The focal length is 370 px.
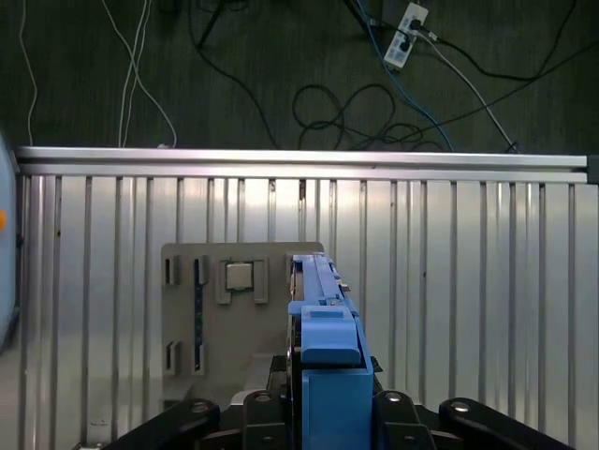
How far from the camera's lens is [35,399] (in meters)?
0.48

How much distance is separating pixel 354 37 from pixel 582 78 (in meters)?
0.86

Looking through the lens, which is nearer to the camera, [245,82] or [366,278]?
[366,278]

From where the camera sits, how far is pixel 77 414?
0.48m

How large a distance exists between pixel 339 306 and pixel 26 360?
52.0cm

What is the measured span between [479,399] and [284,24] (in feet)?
4.34

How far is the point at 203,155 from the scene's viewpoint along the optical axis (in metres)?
0.49

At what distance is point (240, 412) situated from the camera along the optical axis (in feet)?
0.36

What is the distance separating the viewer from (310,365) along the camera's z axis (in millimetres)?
114

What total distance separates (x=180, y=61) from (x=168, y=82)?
0.09 metres

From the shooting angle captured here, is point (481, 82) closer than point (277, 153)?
No

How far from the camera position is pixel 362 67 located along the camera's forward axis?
1.34 metres

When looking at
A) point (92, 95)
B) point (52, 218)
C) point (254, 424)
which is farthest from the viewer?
point (92, 95)

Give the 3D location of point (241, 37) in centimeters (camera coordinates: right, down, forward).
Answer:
(-20.4, -69.3, 133.8)

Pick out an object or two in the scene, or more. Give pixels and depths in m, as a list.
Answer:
- small processor chip [239, 276]: 0.465 m
- disk [328, 328]: 0.119 m
- power strip [404, 32]: 1.313 m

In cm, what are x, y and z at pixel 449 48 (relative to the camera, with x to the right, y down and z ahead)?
(56.0, -66.5, 135.3)

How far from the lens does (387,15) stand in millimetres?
1323

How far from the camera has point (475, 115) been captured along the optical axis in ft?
4.44
